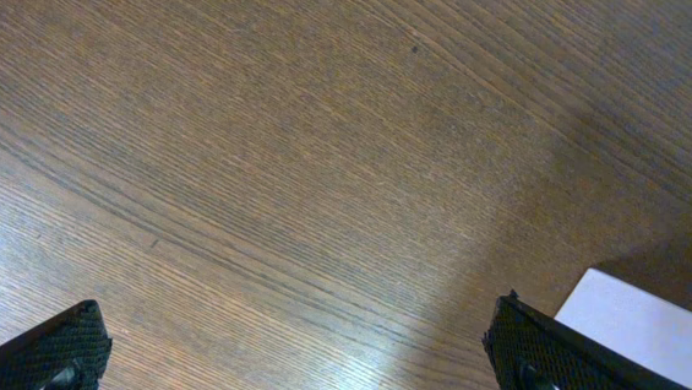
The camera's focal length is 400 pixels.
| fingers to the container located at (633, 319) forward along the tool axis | 3.3 inches |
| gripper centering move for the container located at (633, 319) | right by 6.9 inches, then down by 3.3 inches |
